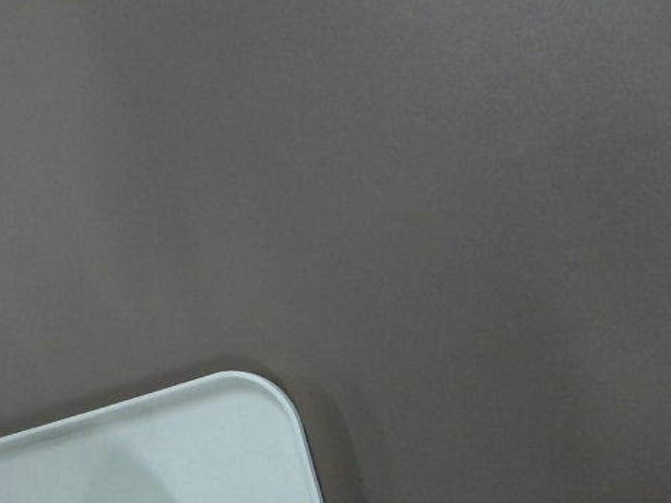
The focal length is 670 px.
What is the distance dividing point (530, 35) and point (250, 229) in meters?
0.157

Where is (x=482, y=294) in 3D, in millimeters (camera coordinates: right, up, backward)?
(65, -19, -297)

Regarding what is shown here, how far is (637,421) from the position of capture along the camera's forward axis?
0.276 meters

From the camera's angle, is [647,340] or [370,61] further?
[370,61]

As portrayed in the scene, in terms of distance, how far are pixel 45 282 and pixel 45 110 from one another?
0.095 meters

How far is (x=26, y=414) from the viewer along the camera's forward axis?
36.8 centimetres

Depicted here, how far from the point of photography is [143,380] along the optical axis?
1.138ft

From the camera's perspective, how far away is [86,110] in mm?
364

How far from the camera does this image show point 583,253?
0.936ft

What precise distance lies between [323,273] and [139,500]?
0.501 ft

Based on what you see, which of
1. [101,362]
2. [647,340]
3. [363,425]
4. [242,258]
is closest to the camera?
[647,340]

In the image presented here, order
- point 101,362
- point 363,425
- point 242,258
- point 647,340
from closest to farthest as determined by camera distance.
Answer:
point 647,340 → point 363,425 → point 242,258 → point 101,362

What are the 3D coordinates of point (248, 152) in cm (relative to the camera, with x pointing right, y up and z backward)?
(-4.4, 4.9, -33.4)

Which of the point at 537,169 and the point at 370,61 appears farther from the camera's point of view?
the point at 370,61

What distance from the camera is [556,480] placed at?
0.285 metres

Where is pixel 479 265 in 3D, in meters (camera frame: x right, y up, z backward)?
(0.064, -0.006, -0.298)

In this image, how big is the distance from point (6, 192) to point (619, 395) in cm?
33.3

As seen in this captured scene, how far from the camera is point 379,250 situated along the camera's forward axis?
0.312 m

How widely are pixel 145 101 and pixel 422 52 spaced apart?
5.80 inches

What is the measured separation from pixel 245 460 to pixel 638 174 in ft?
0.730

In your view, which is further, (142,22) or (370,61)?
(142,22)

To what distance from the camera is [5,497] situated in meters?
0.368

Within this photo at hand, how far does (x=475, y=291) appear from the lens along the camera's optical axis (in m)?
0.298
